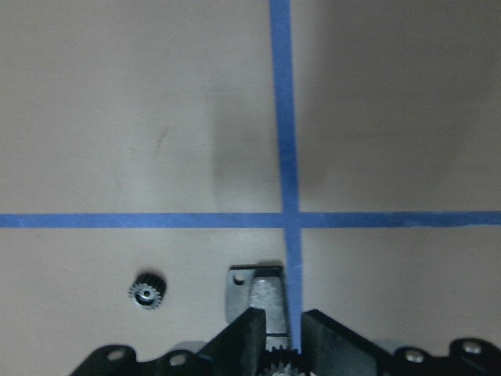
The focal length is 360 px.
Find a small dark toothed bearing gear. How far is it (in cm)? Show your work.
Pixel: (146, 291)
Opposite edges: (139, 307), (155, 275)
Size in pixels = √((155 - 139)² + (307 - 275)²) = 36 px
Actual size ≈ 2.3 cm
Depth = focal length × actual size / size in pixels = 360 × 2.3 / 36 = 23.0 cm
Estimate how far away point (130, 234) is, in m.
0.228
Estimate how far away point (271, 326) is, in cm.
13.1
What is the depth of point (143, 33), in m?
0.185
